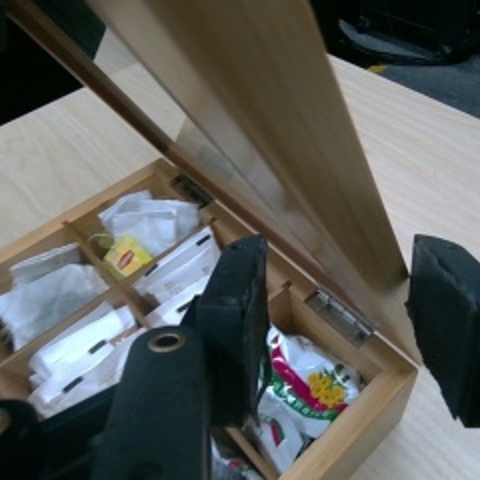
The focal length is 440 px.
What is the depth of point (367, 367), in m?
0.21
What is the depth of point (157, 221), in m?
0.28
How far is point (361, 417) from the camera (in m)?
0.19
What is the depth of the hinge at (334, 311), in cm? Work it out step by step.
Real size: about 3.6 cm
Endpoints: (315, 294), (366, 339)
Size in pixels = sqrt((366 - 315)^2 + (339 - 294)^2) = 68 px
Distance = focal length * real size / size in pixels = 440 * 3.6 / 68 = 23.3 cm
